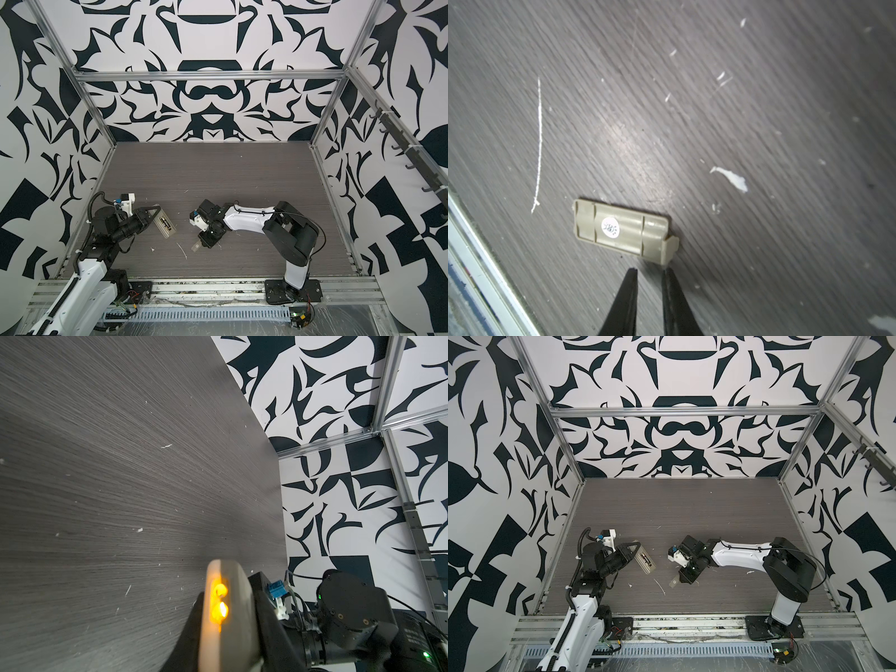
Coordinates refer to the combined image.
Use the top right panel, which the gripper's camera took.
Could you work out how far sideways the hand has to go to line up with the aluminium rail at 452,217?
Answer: left 17.0 cm
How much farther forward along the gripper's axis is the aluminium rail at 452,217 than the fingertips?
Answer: approximately 6.9 cm
